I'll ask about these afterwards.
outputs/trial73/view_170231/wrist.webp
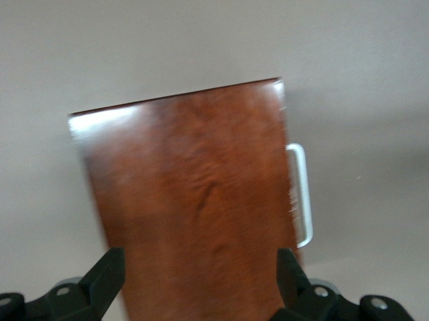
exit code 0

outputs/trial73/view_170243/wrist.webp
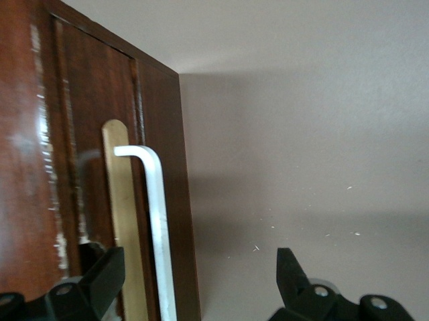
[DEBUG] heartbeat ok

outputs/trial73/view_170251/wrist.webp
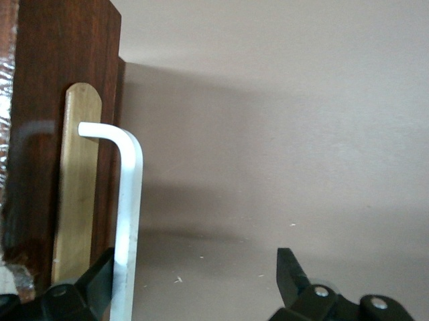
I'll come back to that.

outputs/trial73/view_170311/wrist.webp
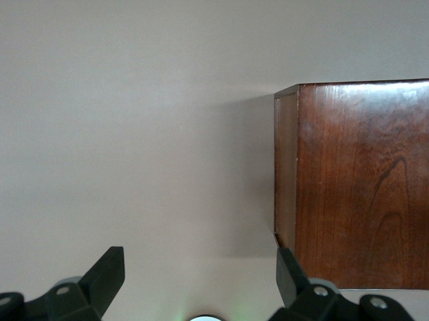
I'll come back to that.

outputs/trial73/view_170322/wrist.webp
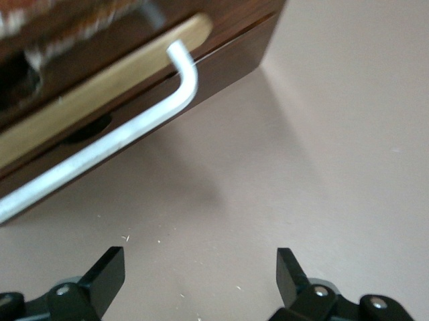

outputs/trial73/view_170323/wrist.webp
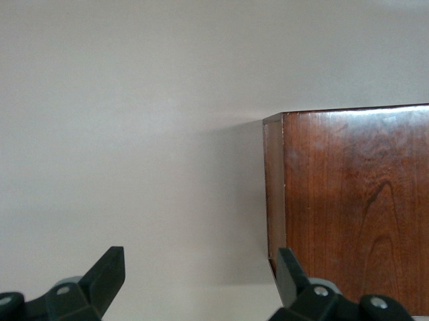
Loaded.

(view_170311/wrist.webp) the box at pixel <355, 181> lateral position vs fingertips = Right by 226 mm
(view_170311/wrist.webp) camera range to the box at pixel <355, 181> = 402 mm
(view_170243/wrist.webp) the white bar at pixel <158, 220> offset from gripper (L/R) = Left by 32 mm
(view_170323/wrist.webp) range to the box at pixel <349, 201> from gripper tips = 324 mm
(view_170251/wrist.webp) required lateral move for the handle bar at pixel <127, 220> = Left
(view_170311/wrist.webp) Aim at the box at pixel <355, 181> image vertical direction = Up
